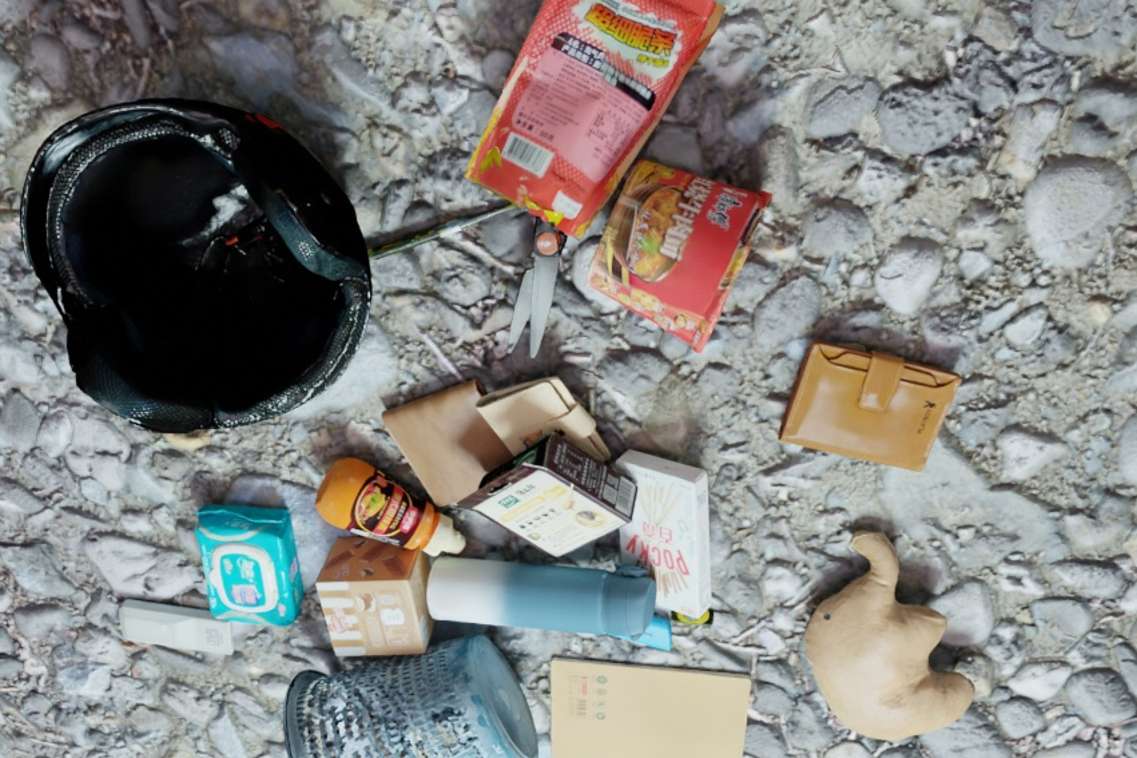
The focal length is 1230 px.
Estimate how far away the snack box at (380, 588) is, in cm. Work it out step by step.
Edge pixels: (373, 539), (373, 656)
Actual size across the line of sight ≈ 11.6 cm
Size in pixels = 656 − 539 = 117 px
Depth = focal length × actual size ÷ size in pixels = 1230 × 11.6 ÷ 117 = 121.9 cm
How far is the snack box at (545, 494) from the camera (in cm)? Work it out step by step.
Edge pixels: (455, 505), (636, 489)
Actual size across the line of sight ≈ 16.6 cm
Size in pixels = √((636 − 455)² + (505 − 489)²) = 182 px
Depth = focal length × actual size ÷ size in pixels = 1230 × 16.6 ÷ 182 = 112.2 cm
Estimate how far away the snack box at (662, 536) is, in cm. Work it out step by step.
Edge pixels: (664, 458), (674, 618)
Actual size across the line of sight ≈ 15.0 cm
Size in pixels = √((674 − 664)² + (618 − 458)²) = 160 px
Depth = focal length × actual size ÷ size in pixels = 1230 × 15.0 ÷ 160 = 115.3 cm
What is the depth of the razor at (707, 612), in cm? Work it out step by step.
Edge pixels: (705, 540), (704, 625)
Actual size across the line of sight ≈ 8.2 cm
Size in pixels = √((705 − 704)² + (625 − 540)²) = 85 px
Depth = focal length × actual size ÷ size in pixels = 1230 × 8.2 ÷ 85 = 118.7 cm
